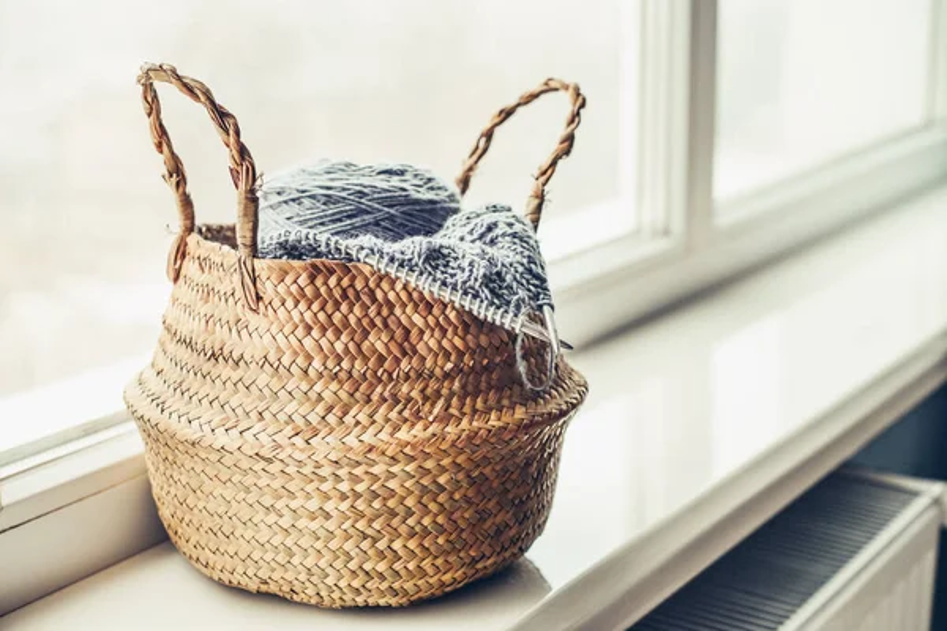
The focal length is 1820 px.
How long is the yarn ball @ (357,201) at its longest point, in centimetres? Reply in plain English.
In real life, the yarn ball @ (357,201) is about 11.9cm long.
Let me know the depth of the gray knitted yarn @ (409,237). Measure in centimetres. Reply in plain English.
In this image, the depth of the gray knitted yarn @ (409,237) is roughly 109.3cm.
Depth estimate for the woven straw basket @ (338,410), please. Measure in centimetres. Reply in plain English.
Relative to the camera, the woven straw basket @ (338,410) sits at a depth of 102.5cm.
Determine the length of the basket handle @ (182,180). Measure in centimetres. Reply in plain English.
Tip to tip, the basket handle @ (182,180) measures about 14.8cm.
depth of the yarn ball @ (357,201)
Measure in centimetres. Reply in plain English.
In this image, the depth of the yarn ball @ (357,201) is roughly 108.6cm.
